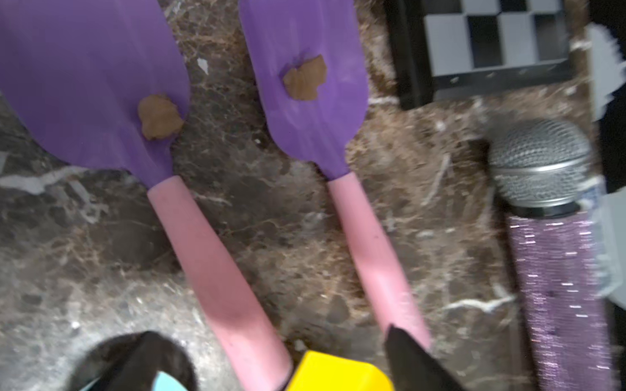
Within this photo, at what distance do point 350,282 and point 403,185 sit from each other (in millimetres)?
71

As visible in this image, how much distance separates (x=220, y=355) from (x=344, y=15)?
18.7 centimetres

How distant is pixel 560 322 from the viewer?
0.23 metres

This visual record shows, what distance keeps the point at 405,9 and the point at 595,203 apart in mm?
226

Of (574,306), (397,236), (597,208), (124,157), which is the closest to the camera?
(124,157)

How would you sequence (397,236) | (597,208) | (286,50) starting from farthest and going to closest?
1. (597,208)
2. (397,236)
3. (286,50)

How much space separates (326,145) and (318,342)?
11.1 cm

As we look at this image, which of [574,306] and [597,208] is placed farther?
[597,208]

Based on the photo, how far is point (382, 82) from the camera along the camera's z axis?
197 mm

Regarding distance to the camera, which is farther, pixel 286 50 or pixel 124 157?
pixel 286 50

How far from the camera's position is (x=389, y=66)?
0.20m

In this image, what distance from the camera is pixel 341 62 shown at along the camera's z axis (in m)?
0.17

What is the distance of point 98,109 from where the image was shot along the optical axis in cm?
11.6

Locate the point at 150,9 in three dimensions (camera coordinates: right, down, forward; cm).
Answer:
(-7.2, -7.8, 11.4)

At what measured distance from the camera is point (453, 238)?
0.748ft

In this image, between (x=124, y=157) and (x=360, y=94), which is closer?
(x=124, y=157)

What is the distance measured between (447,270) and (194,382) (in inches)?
7.11

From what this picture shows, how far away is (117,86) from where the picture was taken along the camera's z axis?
0.12 m

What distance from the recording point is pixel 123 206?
127mm

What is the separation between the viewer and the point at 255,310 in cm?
13.4

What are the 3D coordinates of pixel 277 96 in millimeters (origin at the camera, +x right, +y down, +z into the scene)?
(-19, -49, 147)

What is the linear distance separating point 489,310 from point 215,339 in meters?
0.21

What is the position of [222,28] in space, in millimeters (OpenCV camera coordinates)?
(-50, -86, 147)
